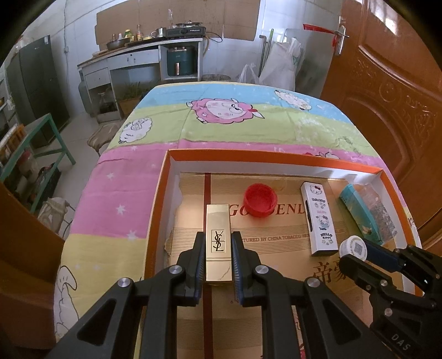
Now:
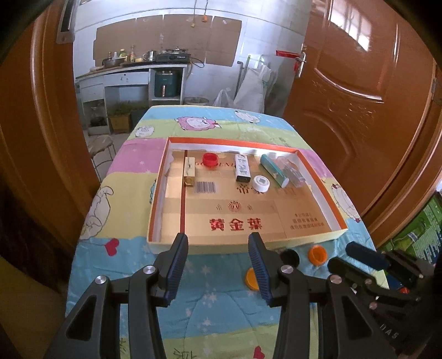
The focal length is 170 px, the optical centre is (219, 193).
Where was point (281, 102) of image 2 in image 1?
[313, 82]
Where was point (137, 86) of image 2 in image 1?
[146, 66]
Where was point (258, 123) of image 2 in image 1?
[310, 111]
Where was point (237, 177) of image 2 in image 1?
[317, 252]
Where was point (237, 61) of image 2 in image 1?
[259, 35]
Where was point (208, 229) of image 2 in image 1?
out of view
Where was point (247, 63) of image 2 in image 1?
[270, 37]
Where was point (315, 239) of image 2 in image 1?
hidden
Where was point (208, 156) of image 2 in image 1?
[256, 192]
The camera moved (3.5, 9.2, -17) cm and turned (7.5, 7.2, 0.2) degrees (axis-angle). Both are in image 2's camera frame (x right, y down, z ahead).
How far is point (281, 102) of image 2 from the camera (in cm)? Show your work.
In image 1: (313, 82)
Lens distortion: too large to triangulate
Depth ≈ 139.2 cm
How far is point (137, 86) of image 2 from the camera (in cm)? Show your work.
In image 1: (146, 66)
Lens distortion: too large to triangulate
Depth ≈ 143.7 cm
